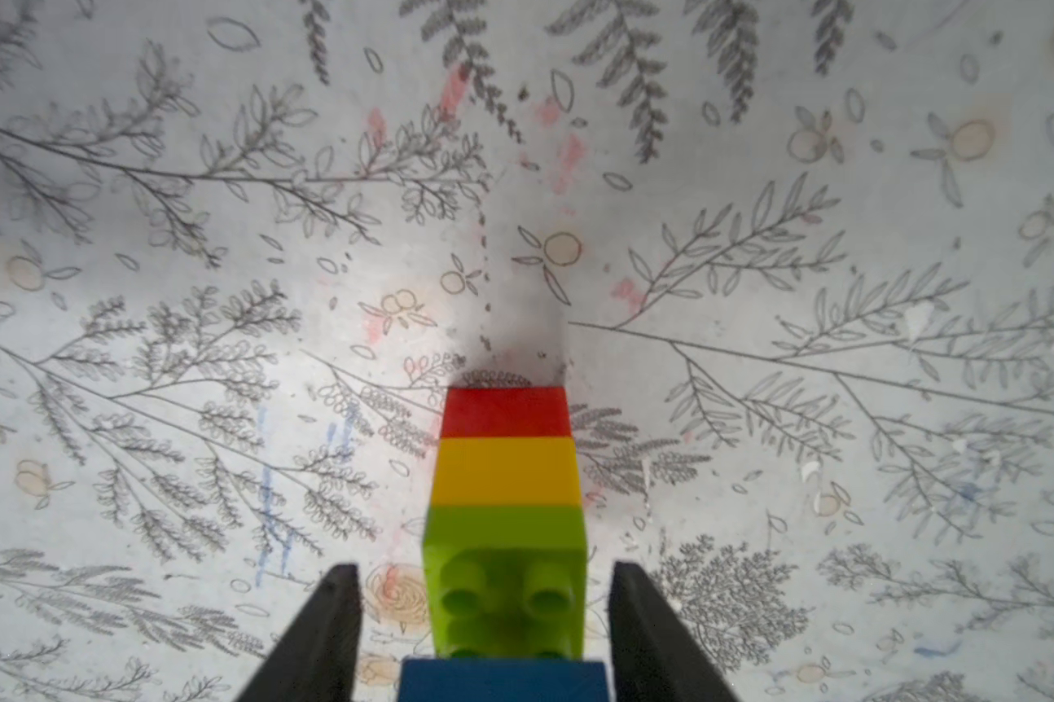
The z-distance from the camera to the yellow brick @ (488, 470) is 0.12 metres.
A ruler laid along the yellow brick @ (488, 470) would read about 0.03 metres.
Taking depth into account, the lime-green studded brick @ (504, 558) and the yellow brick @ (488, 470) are 0.02 metres apart.
